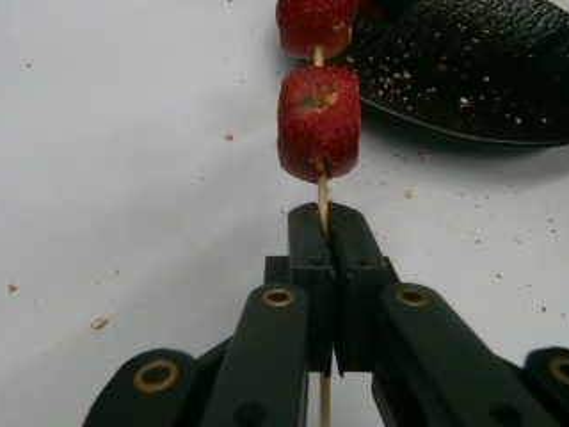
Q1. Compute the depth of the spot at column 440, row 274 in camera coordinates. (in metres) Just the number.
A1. 0.154

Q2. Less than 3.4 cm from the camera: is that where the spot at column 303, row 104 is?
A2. Nope.

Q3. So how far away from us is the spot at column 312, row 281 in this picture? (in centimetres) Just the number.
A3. 7.7

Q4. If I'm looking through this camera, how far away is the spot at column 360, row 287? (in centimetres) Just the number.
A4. 7.5

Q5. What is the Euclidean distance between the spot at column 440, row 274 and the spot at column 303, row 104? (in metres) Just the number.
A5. 0.105

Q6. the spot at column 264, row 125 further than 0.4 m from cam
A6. Nope.

